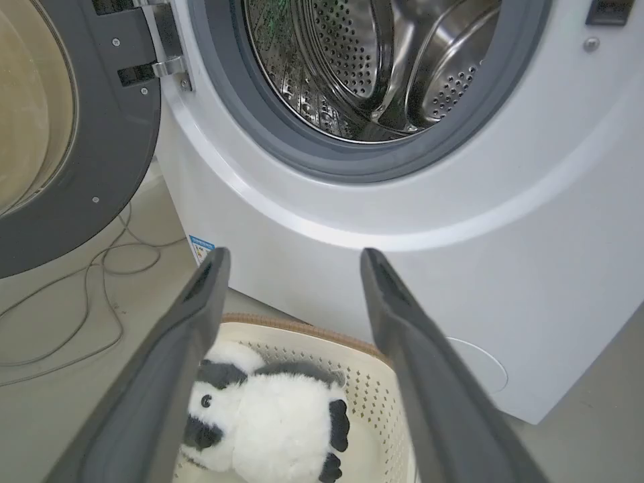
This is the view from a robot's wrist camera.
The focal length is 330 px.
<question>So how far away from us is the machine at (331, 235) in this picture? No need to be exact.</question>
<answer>43 centimetres.</answer>
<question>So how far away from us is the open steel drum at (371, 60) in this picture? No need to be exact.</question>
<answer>65 centimetres.</answer>
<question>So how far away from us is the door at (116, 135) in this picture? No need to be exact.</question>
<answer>38 centimetres.</answer>
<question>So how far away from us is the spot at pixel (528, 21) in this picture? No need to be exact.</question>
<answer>23 centimetres.</answer>
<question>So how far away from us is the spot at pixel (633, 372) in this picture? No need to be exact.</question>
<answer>53 centimetres.</answer>
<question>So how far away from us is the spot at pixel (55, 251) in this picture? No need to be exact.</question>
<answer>41 centimetres.</answer>
